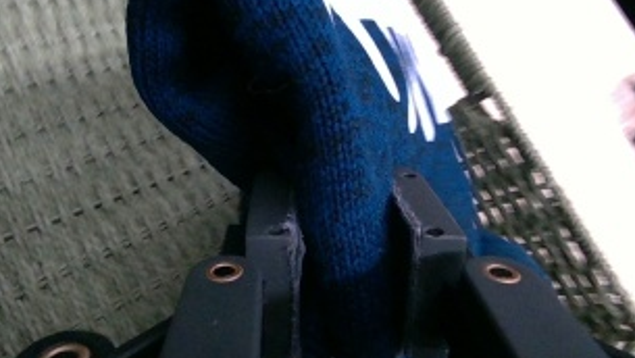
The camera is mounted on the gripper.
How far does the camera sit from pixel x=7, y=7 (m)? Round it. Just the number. 0.24
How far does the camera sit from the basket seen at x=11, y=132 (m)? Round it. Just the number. 0.22
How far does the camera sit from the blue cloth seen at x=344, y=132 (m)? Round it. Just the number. 0.08
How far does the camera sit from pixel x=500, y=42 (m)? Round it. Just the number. 0.48
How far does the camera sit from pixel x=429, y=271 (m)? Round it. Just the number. 0.08
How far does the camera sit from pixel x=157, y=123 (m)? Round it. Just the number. 0.26
